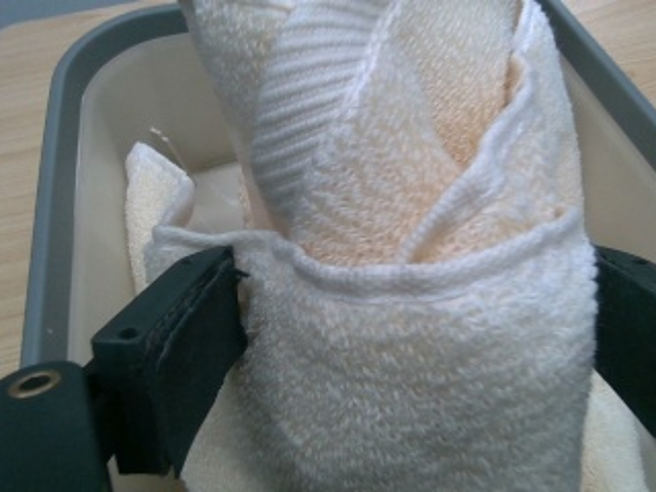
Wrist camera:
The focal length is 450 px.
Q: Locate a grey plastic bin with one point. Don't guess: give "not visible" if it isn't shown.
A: x=52, y=206
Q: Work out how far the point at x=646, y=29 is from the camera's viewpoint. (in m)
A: 0.288 meters.
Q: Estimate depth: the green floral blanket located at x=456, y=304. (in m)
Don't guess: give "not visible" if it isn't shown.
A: not visible
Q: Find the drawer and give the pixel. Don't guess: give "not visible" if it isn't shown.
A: not visible
